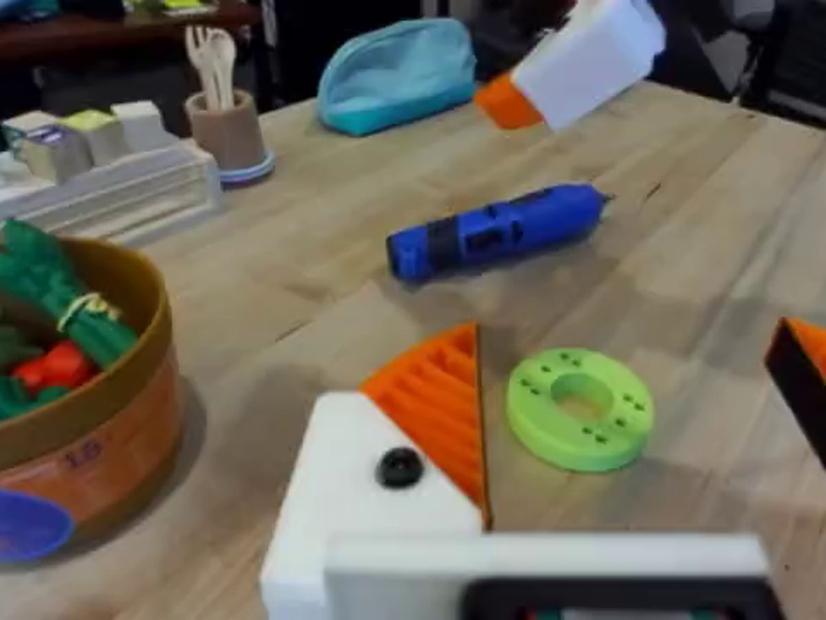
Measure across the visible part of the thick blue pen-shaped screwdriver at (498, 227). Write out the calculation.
Actual span ~ 4.3 cm
Endpoints: (492, 203), (507, 256)
Apparent span = sqrt((507 - 492)**2 + (256 - 203)**2) = 55 px
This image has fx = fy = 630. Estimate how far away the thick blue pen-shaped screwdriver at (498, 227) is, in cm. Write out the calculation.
Distance from the camera = focal length * actual span / apparent span = 630 * 4.3 / 55 = 49.3 cm
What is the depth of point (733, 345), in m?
0.46
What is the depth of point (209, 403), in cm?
37.0
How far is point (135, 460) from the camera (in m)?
0.29
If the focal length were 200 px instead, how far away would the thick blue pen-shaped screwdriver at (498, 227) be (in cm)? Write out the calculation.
Distance from the camera = focal length * actual span / apparent span = 200 * 4.3 / 55 = 15.6 cm
